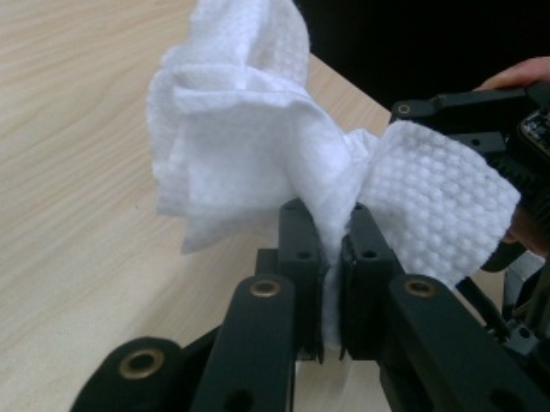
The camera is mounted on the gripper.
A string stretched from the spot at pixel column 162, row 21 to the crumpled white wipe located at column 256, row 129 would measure 32 centimeters.
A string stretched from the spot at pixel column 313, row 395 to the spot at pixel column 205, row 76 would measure 19 centimeters.
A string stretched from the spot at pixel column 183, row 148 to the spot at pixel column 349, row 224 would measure 5 centimeters.
